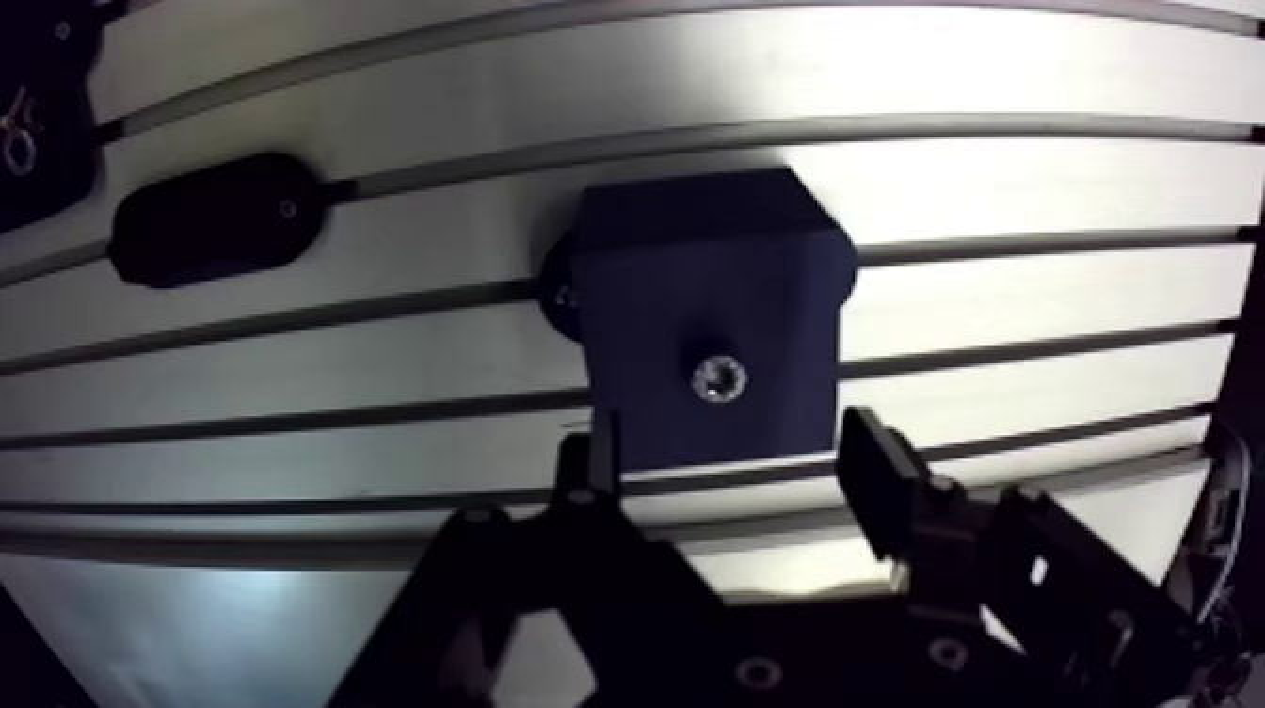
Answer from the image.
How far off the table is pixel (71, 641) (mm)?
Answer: 15 mm
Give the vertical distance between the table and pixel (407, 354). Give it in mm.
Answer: 0 mm
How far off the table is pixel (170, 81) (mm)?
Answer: 0 mm
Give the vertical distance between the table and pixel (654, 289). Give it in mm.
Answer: 71 mm
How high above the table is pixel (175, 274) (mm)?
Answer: 17 mm
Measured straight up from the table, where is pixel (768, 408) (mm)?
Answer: 71 mm
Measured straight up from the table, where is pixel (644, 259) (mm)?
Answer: 71 mm
